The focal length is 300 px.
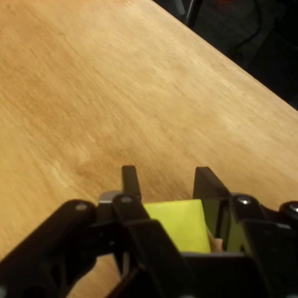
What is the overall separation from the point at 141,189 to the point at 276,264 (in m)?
0.109

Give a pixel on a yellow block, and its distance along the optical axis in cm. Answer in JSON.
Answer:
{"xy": [182, 223], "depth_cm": 15.5}

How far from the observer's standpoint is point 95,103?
207 millimetres

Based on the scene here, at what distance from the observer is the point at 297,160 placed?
8.05 inches

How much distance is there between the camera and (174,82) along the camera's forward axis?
0.218 m

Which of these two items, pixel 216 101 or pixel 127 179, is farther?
pixel 216 101

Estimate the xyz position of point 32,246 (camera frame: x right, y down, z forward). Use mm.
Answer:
(-37, 31, 92)

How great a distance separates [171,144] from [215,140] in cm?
2.8

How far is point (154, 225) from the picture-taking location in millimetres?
101

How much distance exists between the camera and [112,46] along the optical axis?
0.224m

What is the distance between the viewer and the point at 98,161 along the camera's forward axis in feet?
0.630

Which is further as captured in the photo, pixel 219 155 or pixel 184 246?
pixel 219 155

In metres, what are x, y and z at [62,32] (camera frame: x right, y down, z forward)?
(-0.066, -0.089, 0.226)

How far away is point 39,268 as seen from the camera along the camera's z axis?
3.31 inches

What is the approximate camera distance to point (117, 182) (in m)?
0.188

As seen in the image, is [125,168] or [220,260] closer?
[220,260]

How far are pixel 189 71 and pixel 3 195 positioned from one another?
15.1cm

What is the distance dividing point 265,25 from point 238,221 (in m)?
1.301
